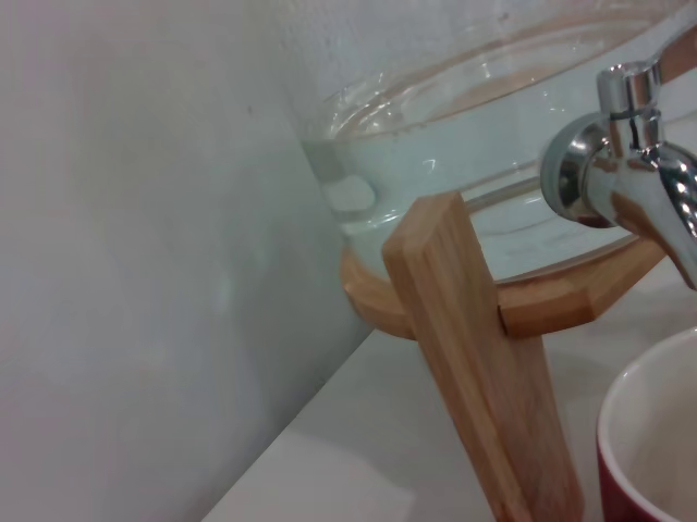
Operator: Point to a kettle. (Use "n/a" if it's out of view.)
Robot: n/a
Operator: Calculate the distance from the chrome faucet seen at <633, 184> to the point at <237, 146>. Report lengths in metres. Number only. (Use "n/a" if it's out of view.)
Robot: 0.236
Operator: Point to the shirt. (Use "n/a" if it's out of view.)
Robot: n/a
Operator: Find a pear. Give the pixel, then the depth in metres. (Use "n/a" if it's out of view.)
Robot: n/a
